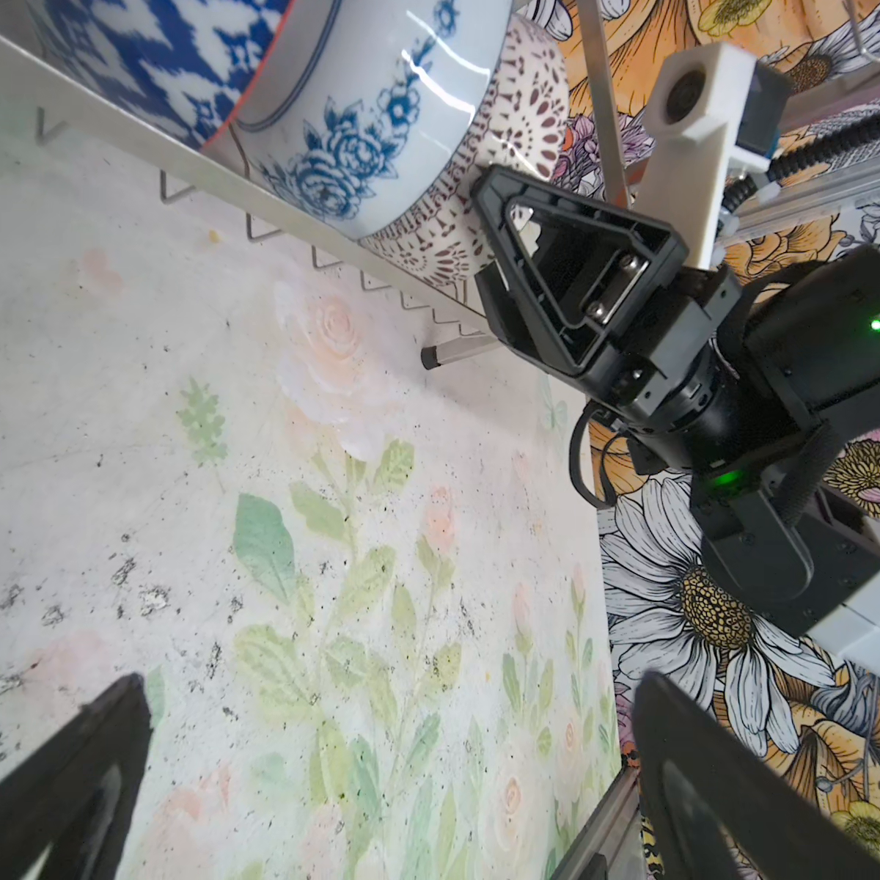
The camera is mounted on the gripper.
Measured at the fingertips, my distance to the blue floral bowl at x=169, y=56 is 13.5 cm.
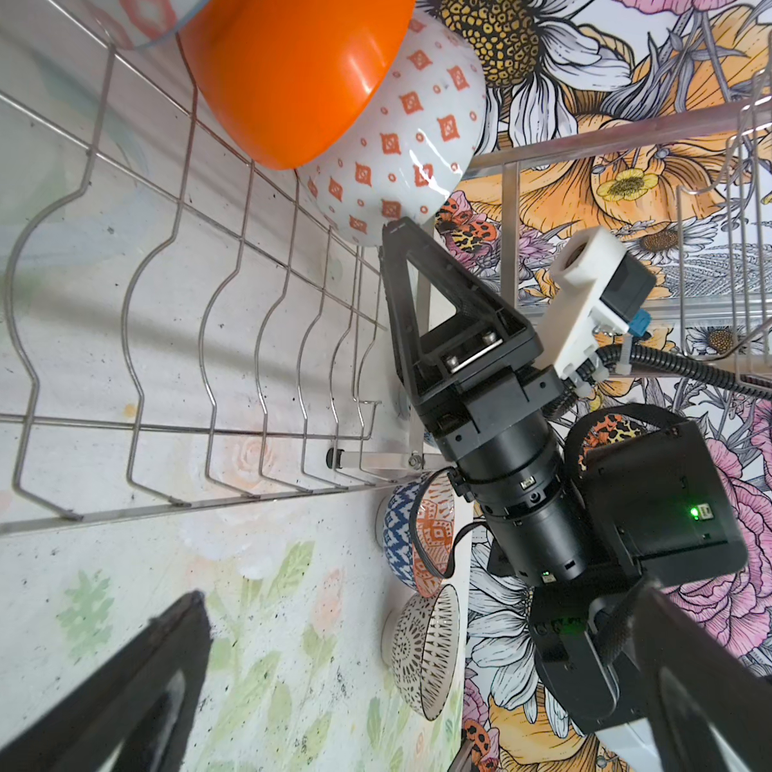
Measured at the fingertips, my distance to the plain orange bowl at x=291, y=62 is 16.5 cm.
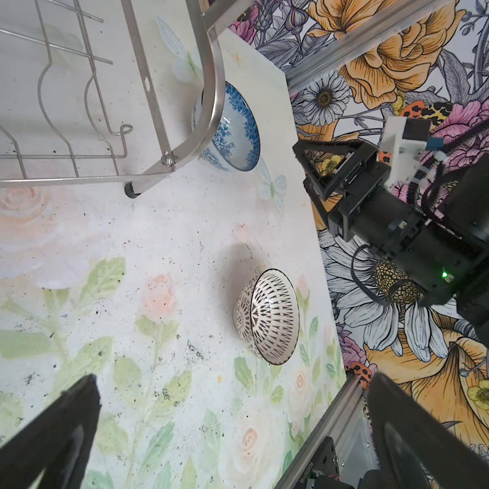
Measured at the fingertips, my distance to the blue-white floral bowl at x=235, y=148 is 37.1 cm.
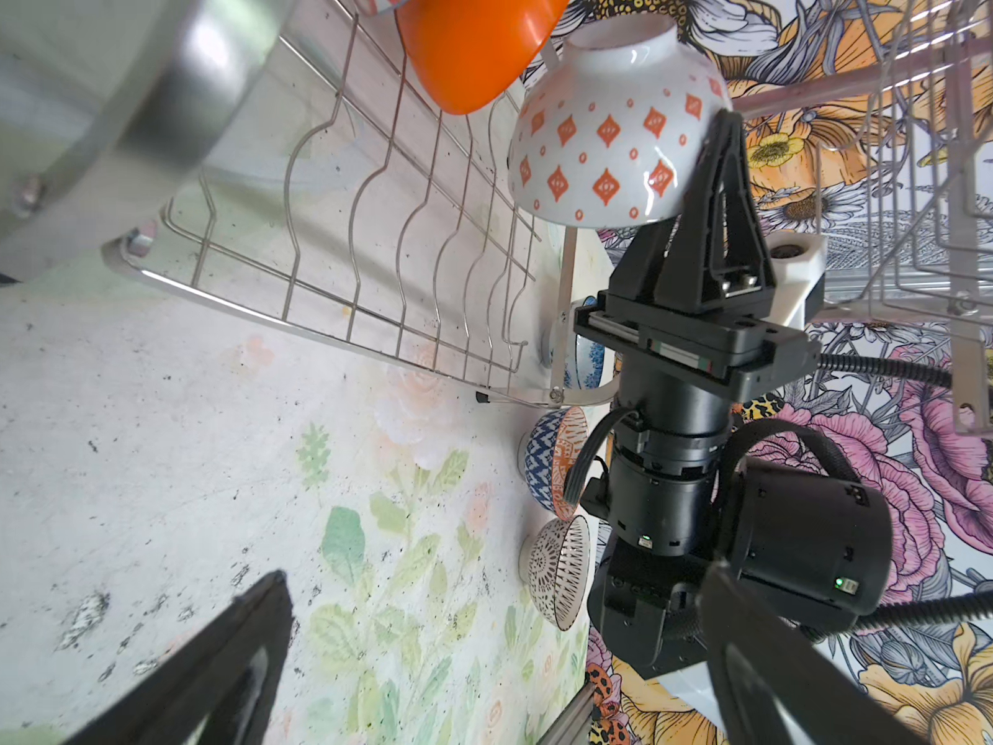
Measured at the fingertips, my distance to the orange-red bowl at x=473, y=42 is 21.1 cm.
